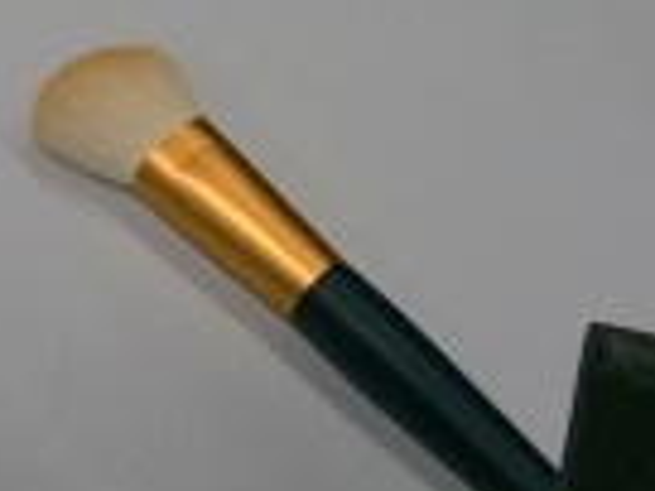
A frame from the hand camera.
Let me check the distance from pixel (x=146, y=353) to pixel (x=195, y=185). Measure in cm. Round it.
4 cm.

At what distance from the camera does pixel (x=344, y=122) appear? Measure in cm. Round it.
26 cm.

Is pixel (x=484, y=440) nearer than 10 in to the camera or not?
Yep.

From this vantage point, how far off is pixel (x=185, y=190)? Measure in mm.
226 mm.

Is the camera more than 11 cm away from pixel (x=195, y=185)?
Yep.

